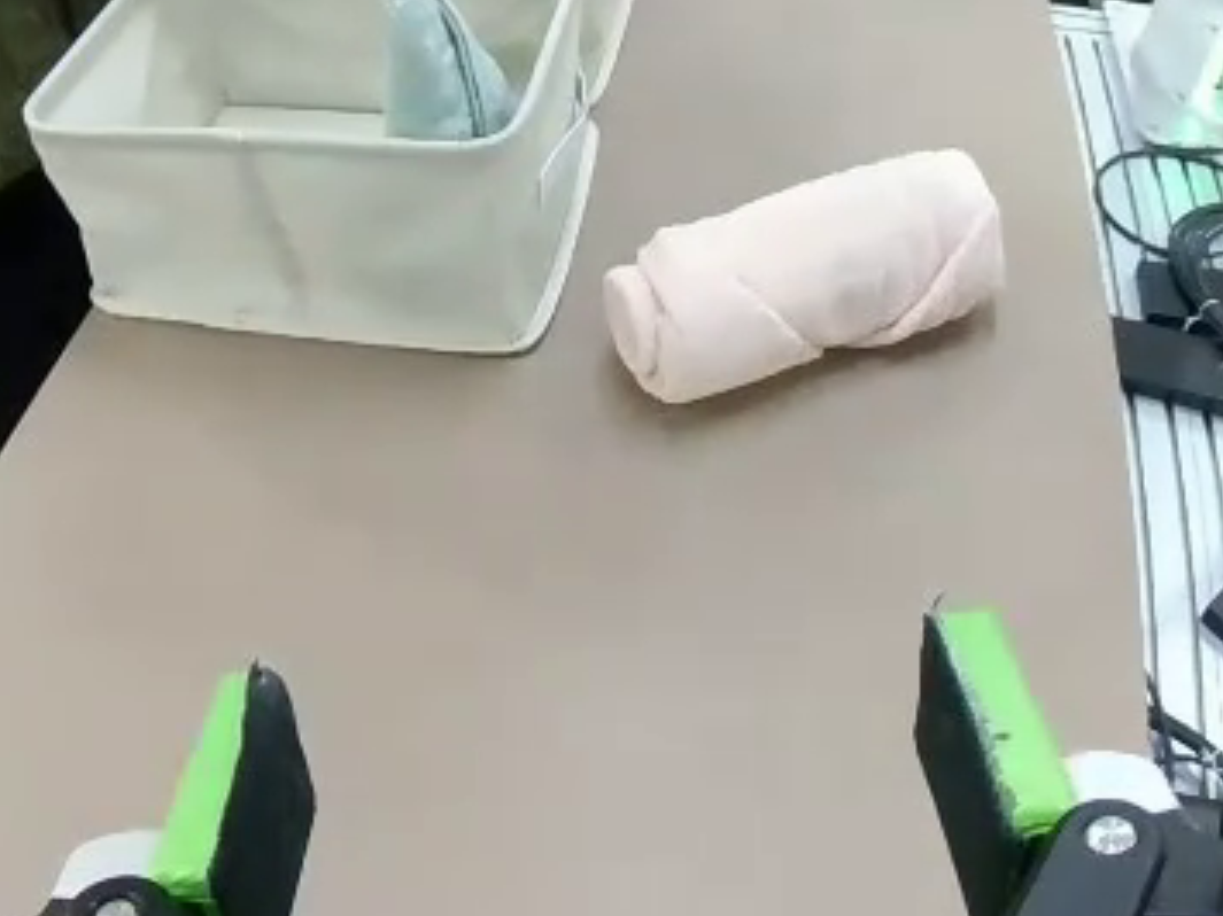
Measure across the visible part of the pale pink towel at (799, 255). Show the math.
True size ≈ 8.3 cm
Edge pixels: (782, 193), (827, 349)
Size in pixels = √((827 − 782)² + (349 − 193)²) = 162 px
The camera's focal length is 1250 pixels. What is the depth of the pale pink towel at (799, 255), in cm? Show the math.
Distance from the camera = focal length × true size / size in pixels = 1250 × 8.3 / 162 = 64.0 cm
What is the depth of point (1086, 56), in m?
1.094
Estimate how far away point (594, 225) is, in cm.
74.5
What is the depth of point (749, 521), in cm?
58.6
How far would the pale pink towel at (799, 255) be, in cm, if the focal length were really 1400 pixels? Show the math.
Distance from the camera = focal length × true size / size in pixels = 1400 × 8.3 / 162 = 71.7 cm
